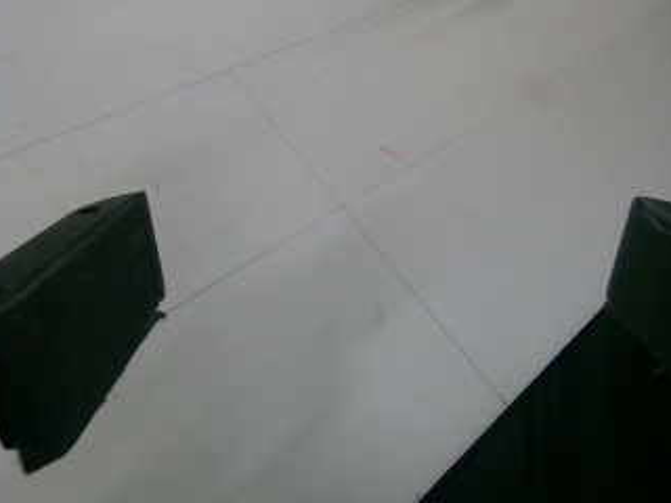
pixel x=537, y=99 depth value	26.1 centimeters
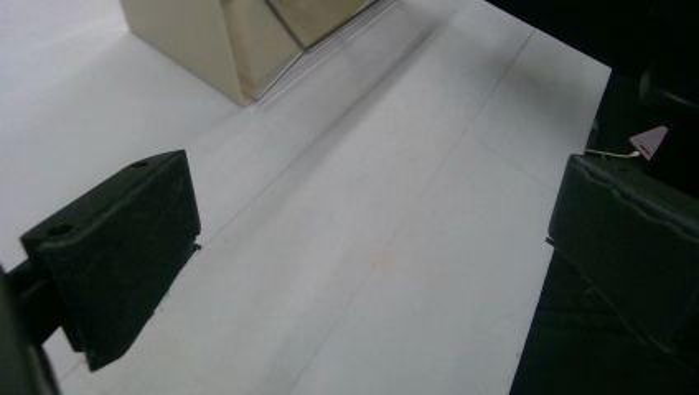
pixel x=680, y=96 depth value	30.8 centimeters
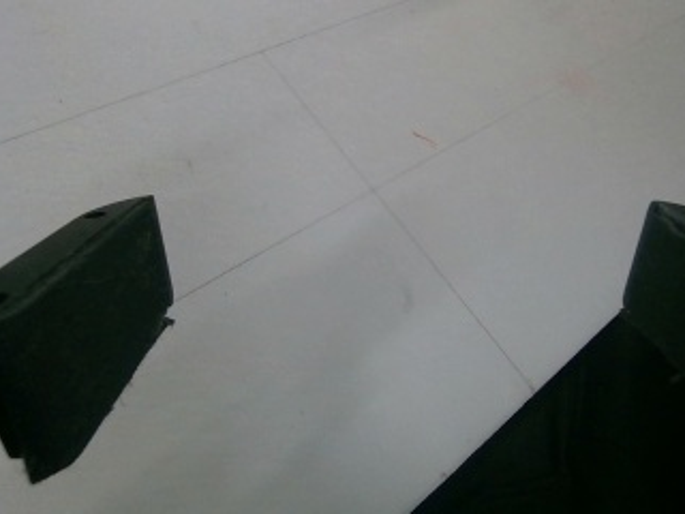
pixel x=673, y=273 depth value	8.0 centimeters
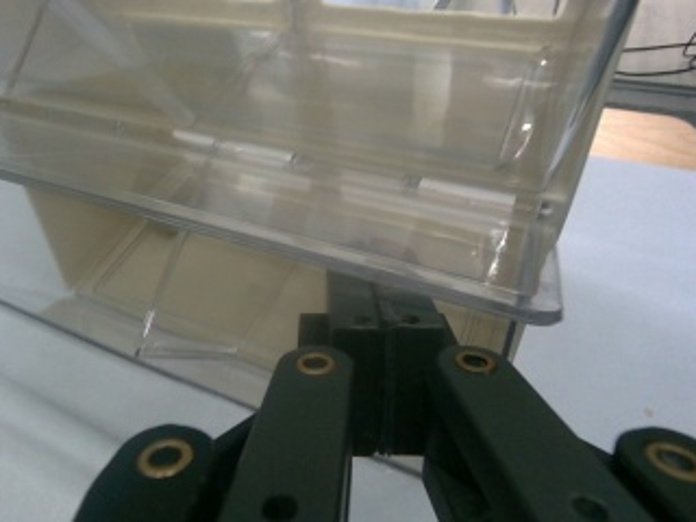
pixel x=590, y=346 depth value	25.2 centimeters
